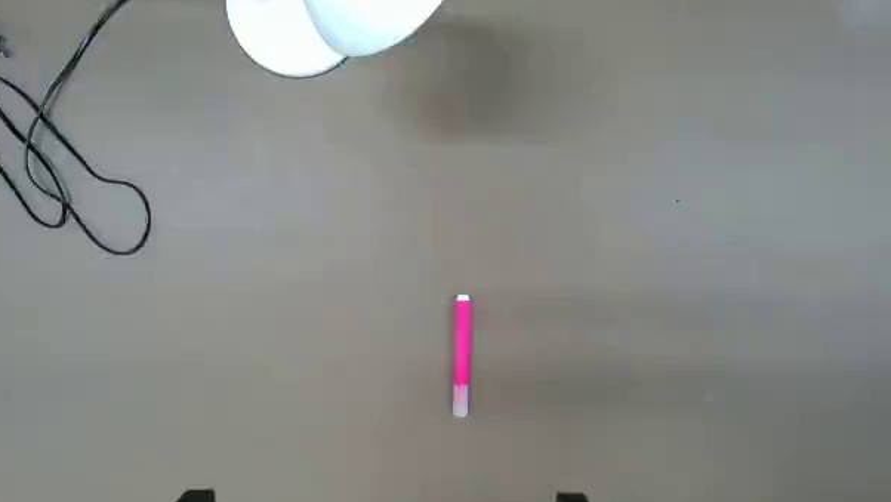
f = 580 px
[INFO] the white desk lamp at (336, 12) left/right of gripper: left
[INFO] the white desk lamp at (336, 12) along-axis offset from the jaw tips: 196 millimetres
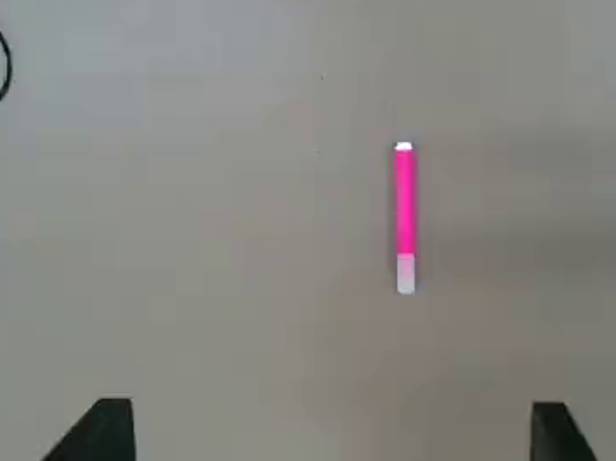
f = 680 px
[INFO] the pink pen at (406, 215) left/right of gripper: right
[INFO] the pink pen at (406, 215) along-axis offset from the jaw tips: 429 millimetres
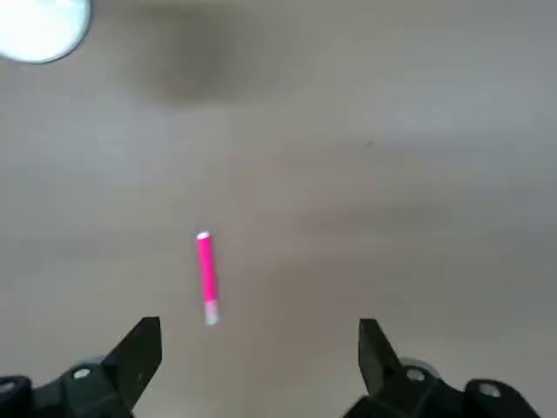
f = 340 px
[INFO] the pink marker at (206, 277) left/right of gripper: left
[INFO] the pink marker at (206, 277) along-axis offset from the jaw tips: 300 millimetres
